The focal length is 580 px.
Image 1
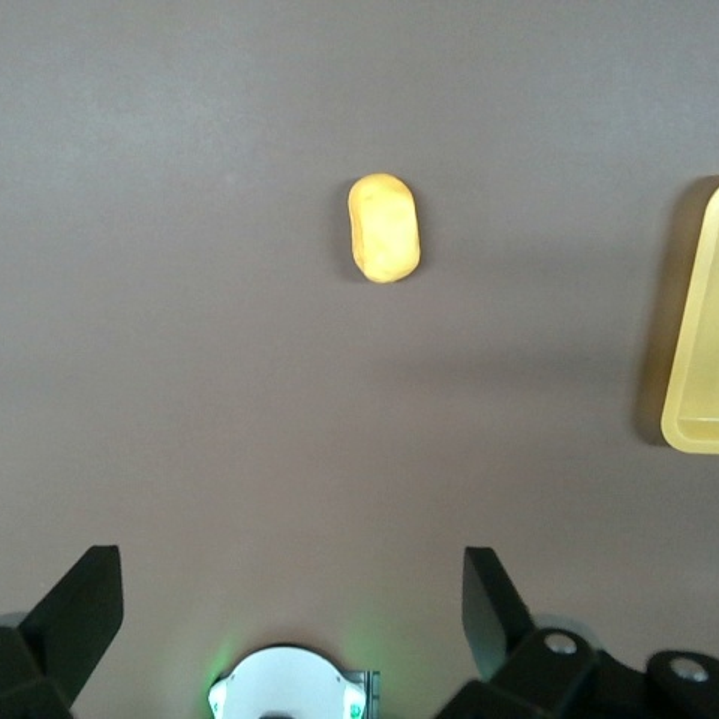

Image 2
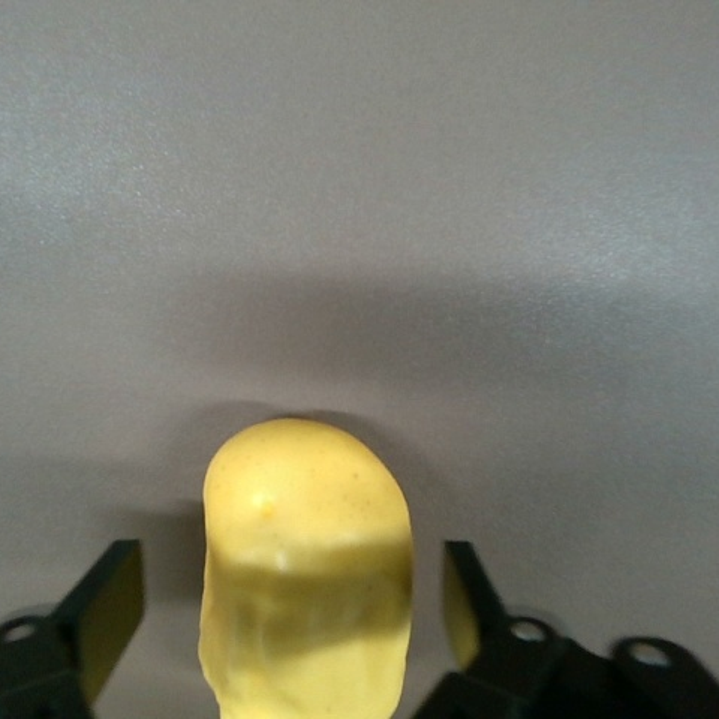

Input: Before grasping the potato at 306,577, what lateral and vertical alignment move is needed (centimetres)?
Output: 0.5 cm to the right, then 1.9 cm up
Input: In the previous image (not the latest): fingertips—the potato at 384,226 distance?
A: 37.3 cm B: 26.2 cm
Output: A
